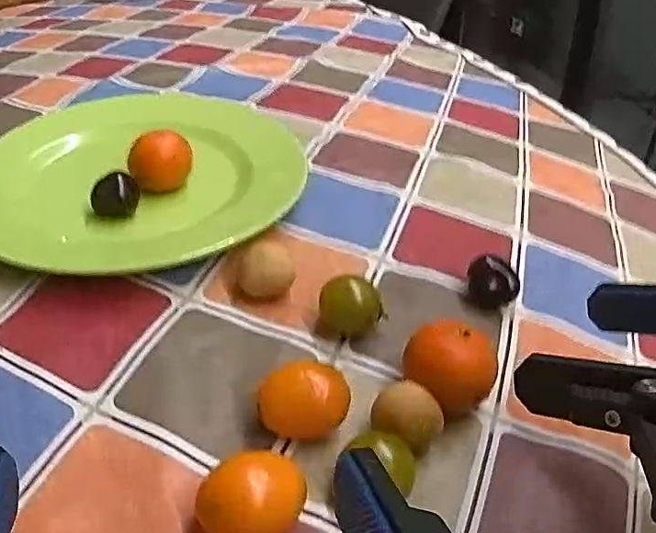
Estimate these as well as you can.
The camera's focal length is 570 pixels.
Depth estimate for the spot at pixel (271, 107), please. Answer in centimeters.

About 45.8 centimeters

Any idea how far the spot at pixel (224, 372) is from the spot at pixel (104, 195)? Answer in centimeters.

About 13.0 centimeters

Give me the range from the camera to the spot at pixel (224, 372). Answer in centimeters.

About 23.2 centimeters

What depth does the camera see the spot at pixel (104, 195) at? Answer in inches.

About 11.5 inches

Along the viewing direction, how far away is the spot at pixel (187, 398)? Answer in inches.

About 8.6 inches

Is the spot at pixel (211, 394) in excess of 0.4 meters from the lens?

No

